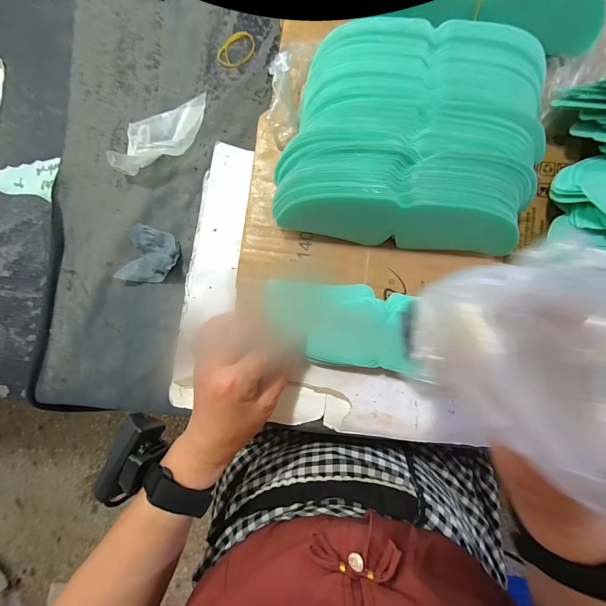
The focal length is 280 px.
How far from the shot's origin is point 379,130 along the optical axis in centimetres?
25.7

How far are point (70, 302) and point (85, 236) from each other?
0.077 m

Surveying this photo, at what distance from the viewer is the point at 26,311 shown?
0.309 meters

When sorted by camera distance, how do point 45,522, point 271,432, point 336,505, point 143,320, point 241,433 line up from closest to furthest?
point 241,433 → point 336,505 → point 143,320 → point 271,432 → point 45,522

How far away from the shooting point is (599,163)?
0.887ft

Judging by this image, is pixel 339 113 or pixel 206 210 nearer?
pixel 339 113

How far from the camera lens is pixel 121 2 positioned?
332 millimetres

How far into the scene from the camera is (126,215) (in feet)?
1.041

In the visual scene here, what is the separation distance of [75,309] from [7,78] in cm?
30.0

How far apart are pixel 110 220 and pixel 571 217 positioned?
0.489m

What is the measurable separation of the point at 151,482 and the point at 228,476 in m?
0.178

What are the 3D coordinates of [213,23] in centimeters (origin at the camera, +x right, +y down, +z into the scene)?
(-10.5, -32.9, 32.5)

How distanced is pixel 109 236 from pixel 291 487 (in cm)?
34.8

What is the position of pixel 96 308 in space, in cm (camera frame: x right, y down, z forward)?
(-22.9, 0.6, 30.7)

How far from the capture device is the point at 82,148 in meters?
0.321

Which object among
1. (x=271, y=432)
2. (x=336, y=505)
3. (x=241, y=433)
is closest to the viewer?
(x=241, y=433)

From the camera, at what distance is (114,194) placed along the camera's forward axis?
319mm

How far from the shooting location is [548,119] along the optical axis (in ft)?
0.971

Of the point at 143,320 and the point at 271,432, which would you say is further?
the point at 271,432

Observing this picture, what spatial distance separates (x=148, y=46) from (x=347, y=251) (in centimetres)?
34.6

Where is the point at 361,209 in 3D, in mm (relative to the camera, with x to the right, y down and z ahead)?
(60, -96, 281)

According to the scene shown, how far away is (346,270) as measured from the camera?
1.001 feet
